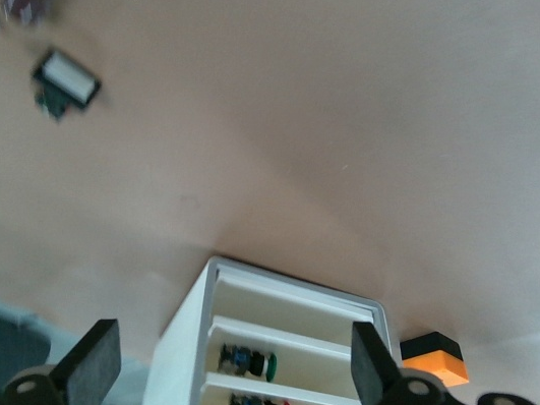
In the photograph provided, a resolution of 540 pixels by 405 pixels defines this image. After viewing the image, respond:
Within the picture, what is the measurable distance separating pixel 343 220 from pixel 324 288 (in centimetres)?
15.3

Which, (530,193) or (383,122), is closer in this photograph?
(383,122)

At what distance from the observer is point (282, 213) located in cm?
47.3

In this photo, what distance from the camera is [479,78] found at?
32.8cm

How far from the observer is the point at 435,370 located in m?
0.649

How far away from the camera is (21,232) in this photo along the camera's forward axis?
0.537 m

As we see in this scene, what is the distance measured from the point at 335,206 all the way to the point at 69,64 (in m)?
0.305

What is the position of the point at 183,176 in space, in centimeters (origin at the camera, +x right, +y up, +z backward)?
(-9.6, 2.9, -43.7)

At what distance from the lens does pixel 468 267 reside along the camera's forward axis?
20.90 inches

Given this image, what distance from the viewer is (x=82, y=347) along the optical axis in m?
0.125

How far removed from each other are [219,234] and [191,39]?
0.262 meters

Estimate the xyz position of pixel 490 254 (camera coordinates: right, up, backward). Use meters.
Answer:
(0.281, -0.067, -0.508)

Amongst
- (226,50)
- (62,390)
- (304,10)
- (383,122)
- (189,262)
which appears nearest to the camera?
(62,390)

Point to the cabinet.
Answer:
(180, 352)

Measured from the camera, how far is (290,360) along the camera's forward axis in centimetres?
57.7

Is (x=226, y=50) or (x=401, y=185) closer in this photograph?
(x=226, y=50)

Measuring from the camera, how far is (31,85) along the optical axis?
1.178 ft

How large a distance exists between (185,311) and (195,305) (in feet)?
0.222
